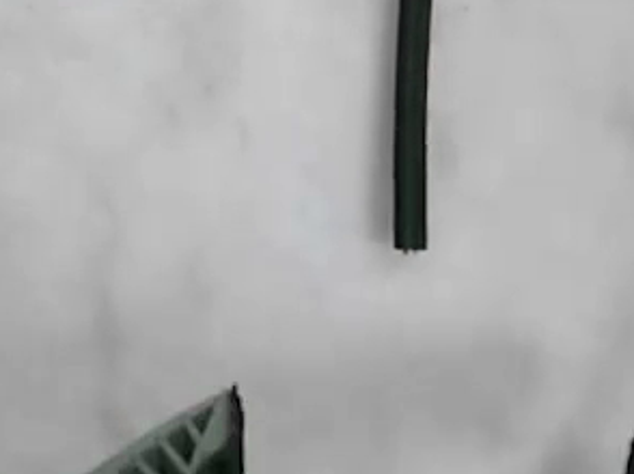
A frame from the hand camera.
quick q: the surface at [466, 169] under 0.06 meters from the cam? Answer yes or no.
no

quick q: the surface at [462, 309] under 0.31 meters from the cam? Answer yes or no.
yes

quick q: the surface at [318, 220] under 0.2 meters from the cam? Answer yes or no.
yes

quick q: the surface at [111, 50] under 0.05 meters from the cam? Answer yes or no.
no

